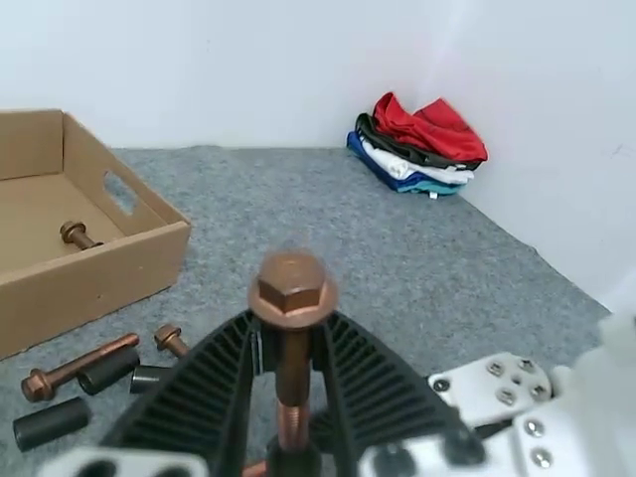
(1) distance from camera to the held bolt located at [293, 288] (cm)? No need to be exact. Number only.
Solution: 11
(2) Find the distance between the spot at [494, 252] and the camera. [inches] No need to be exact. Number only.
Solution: 25
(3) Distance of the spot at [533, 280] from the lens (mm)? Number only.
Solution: 618
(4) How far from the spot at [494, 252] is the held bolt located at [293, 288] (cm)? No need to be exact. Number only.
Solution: 59
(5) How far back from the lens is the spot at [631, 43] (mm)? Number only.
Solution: 558
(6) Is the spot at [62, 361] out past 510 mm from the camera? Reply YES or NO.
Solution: NO
